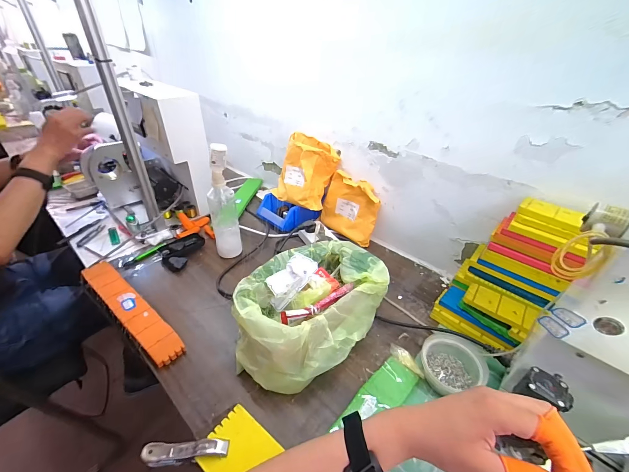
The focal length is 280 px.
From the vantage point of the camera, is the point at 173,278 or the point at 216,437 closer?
the point at 216,437

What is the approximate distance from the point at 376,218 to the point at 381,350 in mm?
346

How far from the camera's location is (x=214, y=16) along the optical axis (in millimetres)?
1077

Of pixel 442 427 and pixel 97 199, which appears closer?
pixel 442 427

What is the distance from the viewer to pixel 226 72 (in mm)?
1149

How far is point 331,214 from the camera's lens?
81.1 centimetres

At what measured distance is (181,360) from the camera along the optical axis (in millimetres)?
485

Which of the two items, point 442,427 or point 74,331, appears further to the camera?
point 74,331

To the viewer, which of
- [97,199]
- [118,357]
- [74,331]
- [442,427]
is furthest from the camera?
[118,357]

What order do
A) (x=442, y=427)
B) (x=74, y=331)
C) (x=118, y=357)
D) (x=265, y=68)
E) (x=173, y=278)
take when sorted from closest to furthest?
(x=442, y=427), (x=173, y=278), (x=74, y=331), (x=118, y=357), (x=265, y=68)

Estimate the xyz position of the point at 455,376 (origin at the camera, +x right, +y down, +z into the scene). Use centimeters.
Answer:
(22.7, 22.7, 44.9)

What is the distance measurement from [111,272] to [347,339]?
54.6cm

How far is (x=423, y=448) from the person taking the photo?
0.874 ft

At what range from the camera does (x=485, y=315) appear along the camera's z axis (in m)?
0.495

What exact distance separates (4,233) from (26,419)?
3.209 ft

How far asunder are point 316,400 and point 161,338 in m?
0.293

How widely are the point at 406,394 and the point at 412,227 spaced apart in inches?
15.28

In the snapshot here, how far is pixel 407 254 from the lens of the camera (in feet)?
2.407

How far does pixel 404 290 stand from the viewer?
636mm

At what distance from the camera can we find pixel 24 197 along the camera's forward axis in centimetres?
58.2

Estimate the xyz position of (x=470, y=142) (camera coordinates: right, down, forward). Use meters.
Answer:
(0.305, -0.184, 0.546)

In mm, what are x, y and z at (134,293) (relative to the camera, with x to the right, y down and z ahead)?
(-377, 120, 582)

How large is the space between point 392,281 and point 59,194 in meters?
1.080
